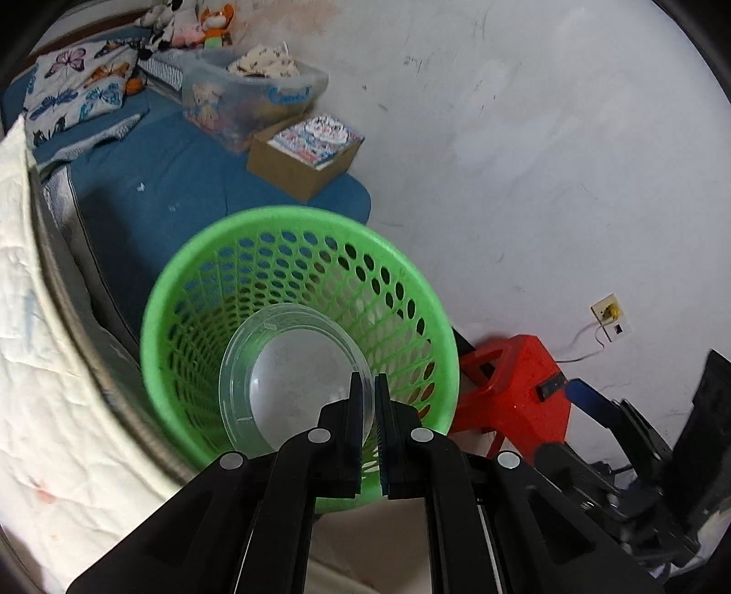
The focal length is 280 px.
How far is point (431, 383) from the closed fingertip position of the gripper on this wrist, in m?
0.150

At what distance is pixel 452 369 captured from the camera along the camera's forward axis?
24.9 centimetres

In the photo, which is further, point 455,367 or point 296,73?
point 296,73

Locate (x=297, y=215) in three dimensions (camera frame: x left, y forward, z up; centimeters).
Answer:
(6.6, 25.8, 9.2)

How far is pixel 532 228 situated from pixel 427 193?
0.313 metres

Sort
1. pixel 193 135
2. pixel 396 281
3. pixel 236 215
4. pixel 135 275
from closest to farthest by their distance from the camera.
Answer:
pixel 236 215 → pixel 396 281 → pixel 135 275 → pixel 193 135

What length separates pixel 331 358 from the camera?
5.54 inches

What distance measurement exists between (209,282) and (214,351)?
11.8 cm

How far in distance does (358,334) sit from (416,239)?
1.889 ft

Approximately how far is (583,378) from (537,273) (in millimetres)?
490

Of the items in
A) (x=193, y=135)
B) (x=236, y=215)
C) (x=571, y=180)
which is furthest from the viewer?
(x=193, y=135)

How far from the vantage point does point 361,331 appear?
35.9cm

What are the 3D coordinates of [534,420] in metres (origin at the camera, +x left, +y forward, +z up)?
(-0.380, 0.511, -0.244)

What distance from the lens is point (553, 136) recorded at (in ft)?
1.492

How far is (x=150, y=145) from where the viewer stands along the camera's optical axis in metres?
0.525

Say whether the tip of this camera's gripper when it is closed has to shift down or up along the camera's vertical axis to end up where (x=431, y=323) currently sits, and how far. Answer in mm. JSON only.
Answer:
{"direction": "up", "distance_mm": 22}

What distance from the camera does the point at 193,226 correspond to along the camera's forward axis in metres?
0.495

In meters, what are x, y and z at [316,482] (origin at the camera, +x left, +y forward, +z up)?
(0.013, 0.065, -0.046)

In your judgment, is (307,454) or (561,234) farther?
(561,234)

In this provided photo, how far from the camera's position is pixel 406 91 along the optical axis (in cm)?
56.6

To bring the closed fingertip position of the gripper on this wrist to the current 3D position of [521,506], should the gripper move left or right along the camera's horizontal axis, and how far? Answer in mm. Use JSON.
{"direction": "right", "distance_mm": 38}

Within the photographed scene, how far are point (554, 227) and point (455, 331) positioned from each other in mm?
526

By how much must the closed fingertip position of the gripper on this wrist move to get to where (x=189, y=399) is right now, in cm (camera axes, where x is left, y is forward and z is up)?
(13.9, 5.4, -3.6)

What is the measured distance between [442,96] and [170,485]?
819mm

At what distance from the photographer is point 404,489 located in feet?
0.219

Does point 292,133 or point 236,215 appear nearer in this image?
point 236,215

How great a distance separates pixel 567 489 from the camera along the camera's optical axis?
7.8 centimetres
